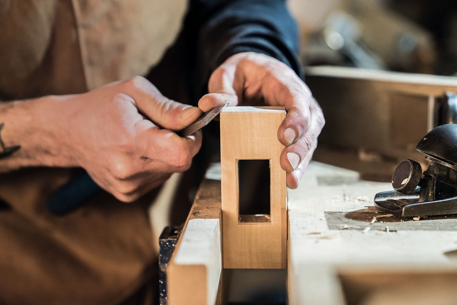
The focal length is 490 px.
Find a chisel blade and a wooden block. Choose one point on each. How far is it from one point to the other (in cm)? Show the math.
Chisel blade: at (202, 121), depth ≈ 36.1 cm
Wooden block: at (253, 229), depth ≈ 36.9 cm
Difference in the image plane ≈ 9.0 cm
Depth difference = 36.9 - 36.1 = 0.8 cm
Distance = √(difference in the image plane² + depth difference²) = √(9.0² + 0.8²) = 9.0 cm
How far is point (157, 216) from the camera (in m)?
0.54
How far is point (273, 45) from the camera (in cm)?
53.4
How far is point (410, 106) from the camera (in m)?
0.54
